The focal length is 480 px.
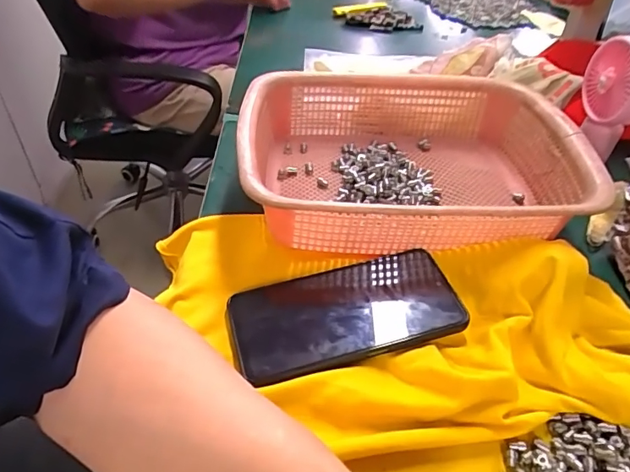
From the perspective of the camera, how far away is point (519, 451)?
0.974ft

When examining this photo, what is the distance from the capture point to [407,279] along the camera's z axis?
0.412 m

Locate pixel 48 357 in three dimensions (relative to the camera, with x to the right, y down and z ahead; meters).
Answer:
(-0.122, 0.056, 0.217)

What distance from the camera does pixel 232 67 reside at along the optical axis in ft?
3.749

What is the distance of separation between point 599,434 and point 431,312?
12.3cm

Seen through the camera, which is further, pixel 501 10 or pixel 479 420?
pixel 501 10

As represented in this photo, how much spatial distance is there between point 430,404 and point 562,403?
8.6 centimetres

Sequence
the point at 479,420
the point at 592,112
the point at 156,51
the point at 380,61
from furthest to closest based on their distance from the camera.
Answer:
1. the point at 156,51
2. the point at 380,61
3. the point at 592,112
4. the point at 479,420

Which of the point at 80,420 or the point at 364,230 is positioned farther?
the point at 364,230

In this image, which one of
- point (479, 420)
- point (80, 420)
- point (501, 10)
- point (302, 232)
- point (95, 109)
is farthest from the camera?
point (95, 109)

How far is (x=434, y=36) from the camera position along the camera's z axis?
83.8cm

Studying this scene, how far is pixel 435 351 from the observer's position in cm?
32.8

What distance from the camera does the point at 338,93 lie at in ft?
1.648

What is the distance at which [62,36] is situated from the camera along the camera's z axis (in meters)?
0.961

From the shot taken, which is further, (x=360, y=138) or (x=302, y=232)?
(x=360, y=138)

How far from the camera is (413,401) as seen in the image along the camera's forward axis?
303 millimetres

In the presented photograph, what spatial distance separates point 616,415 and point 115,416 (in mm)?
295

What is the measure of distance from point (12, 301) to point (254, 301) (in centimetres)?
17.7

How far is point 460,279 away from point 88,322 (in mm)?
264

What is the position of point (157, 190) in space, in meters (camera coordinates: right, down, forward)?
(-0.477, -0.138, 1.450)

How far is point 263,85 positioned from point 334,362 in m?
0.283

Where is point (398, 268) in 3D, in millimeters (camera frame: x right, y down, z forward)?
(69, 27, 403)

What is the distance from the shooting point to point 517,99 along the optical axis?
0.487 m
